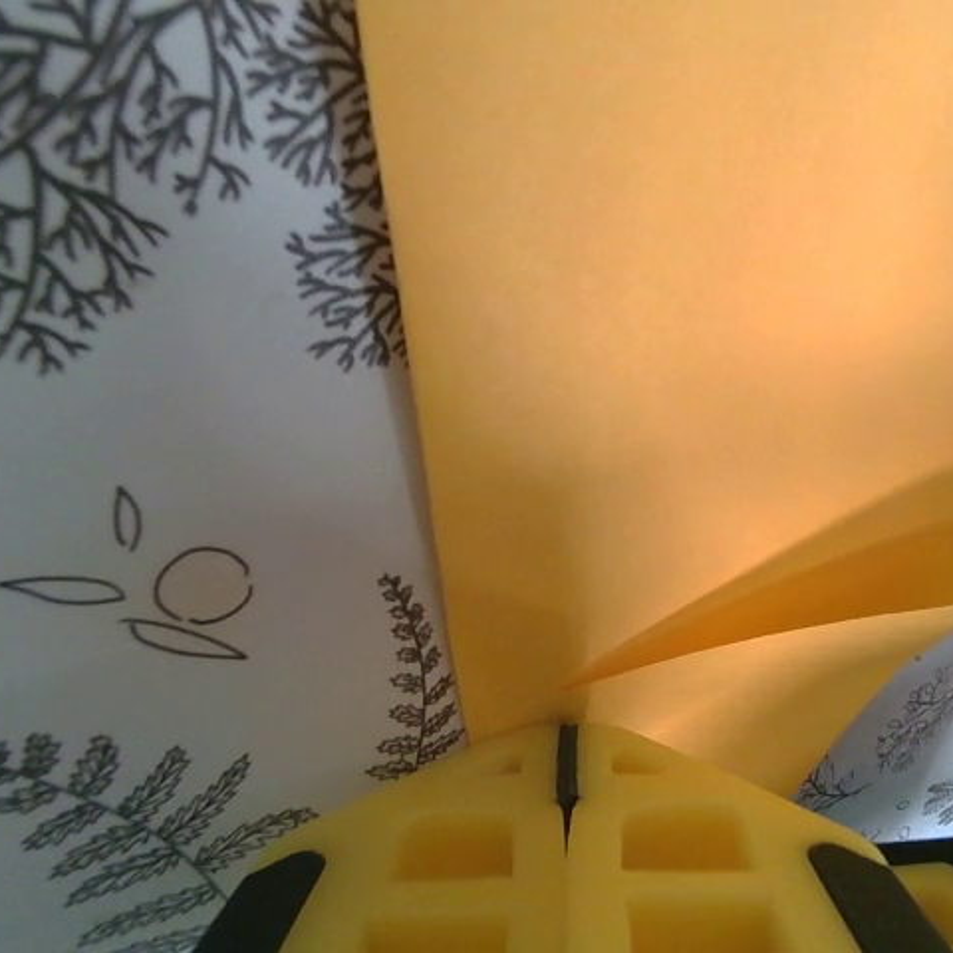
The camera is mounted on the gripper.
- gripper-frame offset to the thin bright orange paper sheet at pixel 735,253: right by 2 centimeters; up by 6 centimeters; forward by 1 centimeter
